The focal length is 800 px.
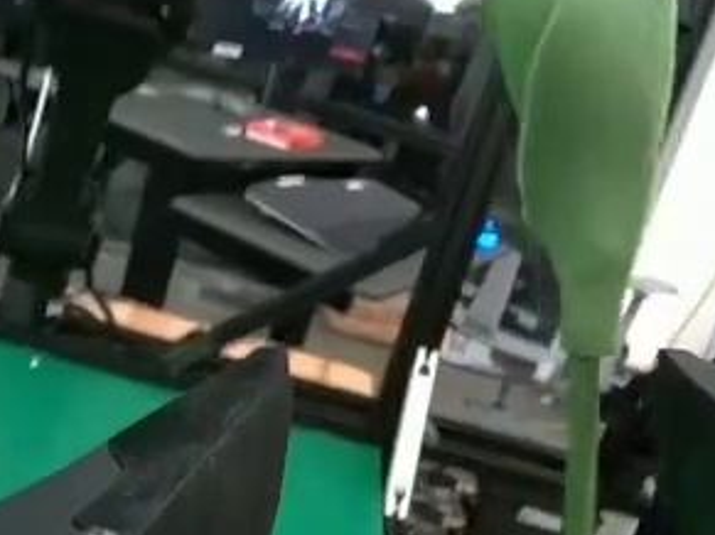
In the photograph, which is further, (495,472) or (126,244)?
(126,244)

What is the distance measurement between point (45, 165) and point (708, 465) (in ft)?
2.223

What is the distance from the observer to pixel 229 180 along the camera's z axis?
1185 mm

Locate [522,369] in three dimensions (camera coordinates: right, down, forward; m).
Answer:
(0.440, 0.271, 2.105)

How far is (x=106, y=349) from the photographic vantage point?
766mm

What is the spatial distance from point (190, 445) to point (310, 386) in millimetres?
747

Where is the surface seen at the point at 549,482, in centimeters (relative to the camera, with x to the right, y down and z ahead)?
(19.1, 21.4, 78.6)

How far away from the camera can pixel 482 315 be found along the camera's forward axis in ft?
6.886

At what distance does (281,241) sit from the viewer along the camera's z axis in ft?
3.612

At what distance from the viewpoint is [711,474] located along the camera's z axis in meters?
0.087

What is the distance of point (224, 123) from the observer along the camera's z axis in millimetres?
1352

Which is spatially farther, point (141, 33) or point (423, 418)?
point (423, 418)

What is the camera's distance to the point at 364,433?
0.778 metres

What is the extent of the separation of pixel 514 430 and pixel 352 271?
0.892ft

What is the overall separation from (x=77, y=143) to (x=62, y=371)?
217 millimetres

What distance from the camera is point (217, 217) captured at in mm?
1106

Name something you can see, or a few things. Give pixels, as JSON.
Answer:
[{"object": "long green leaf", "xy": [583, 79]}]

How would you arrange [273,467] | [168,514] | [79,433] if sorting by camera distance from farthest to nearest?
[79,433]
[273,467]
[168,514]
